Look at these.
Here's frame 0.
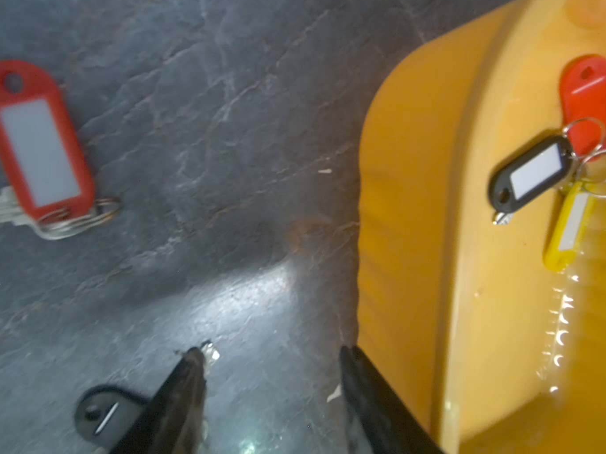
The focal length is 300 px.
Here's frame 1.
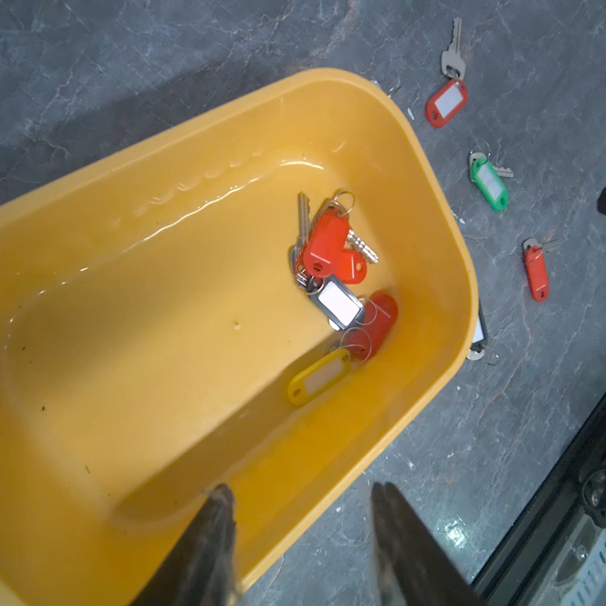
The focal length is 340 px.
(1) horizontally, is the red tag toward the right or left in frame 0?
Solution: right
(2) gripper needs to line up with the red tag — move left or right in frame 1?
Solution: right
